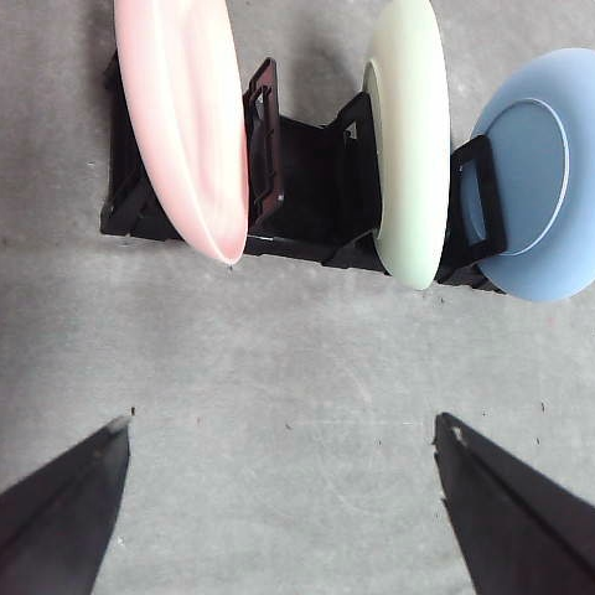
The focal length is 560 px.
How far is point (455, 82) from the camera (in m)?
0.611
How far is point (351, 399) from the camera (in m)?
0.428
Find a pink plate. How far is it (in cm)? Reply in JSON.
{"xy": [195, 98], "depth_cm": 34.1}
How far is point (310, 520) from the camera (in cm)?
38.4
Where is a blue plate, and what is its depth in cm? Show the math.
Pixel: (564, 124)
Endpoints: (556, 50), (567, 296)
Size in the image = √((567 − 556)² + (296 − 50)²) = 246 px
True size ≈ 17.9 cm
Distance = focal length × true size ÷ size in the image = 560 × 17.9 ÷ 246 = 40.7 cm
